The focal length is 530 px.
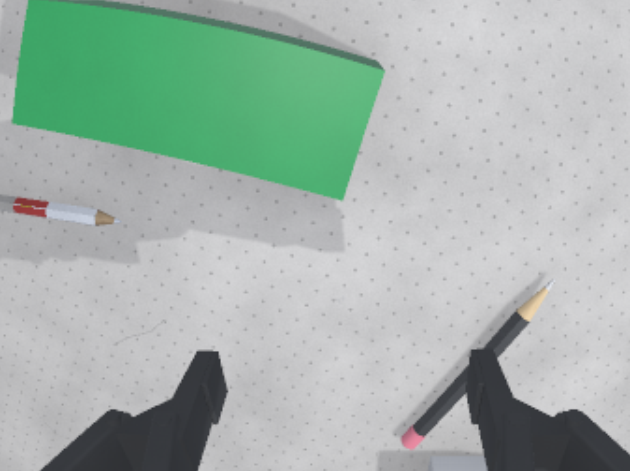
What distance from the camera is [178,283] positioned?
0.700ft

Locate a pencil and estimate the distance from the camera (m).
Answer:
(458, 382), 0.217 m

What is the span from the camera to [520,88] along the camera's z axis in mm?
175

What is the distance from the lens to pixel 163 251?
0.683 ft

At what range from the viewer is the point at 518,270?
20.2cm

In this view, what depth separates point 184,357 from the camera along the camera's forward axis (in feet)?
0.748

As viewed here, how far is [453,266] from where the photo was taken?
203 mm

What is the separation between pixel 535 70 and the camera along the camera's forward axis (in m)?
0.172

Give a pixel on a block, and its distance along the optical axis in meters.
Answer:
(195, 90), 0.138 meters
